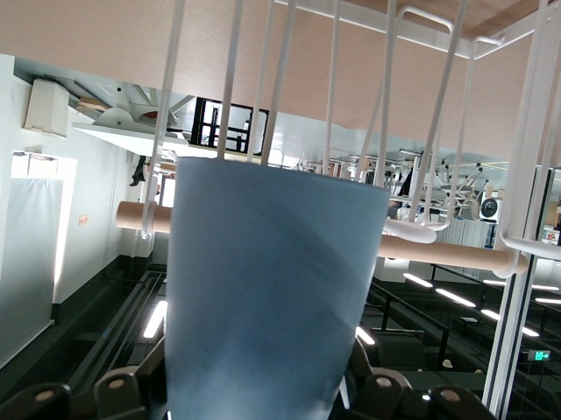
Operator: how far the surface at (305,384) from the surface at (405,17)
Reply in plain English.
Robot: Measured point to point, the surface at (305,384) and the surface at (405,17) are 10.1 inches apart.
Operator: What's the distance to the surface at (320,276) from the camera position? Reply in plain English.
Robot: The range from the camera to the surface at (320,276) is 4.0 inches.
Operator: Which one is more distant from the lens: the surface at (491,45) or the surface at (305,384)? Reply in plain English.
Robot: Measured from the camera, the farther of the surface at (491,45) and the surface at (305,384) is the surface at (491,45).
Operator: Range to the surface at (542,47)? Reply in plain English.
Robot: The surface at (542,47) appears at a camera distance of 8.4 inches.
Operator: Check which of the surface at (506,296) and the surface at (405,17) is farther from the camera. Reply in plain English.
Robot: Given the surface at (506,296) and the surface at (405,17), the farther one from the lens is the surface at (506,296).
Operator: Work out how far the surface at (151,44) is from the camera's viewpoint. Reply in plain English.
Robot: From the viewpoint of this photo, the surface at (151,44) is 14.7 inches away.
Operator: Roughly how far is the surface at (506,296) from the surface at (320,276) in the actual scene? Reply in plain English.
Robot: The distance separating the surface at (506,296) and the surface at (320,276) is roughly 35.9 inches.
Operator: The surface at (491,45) from the surface at (151,44), distance? Reply in plain English.
Robot: The distance separating the surface at (491,45) and the surface at (151,44) is roughly 13.1 inches.
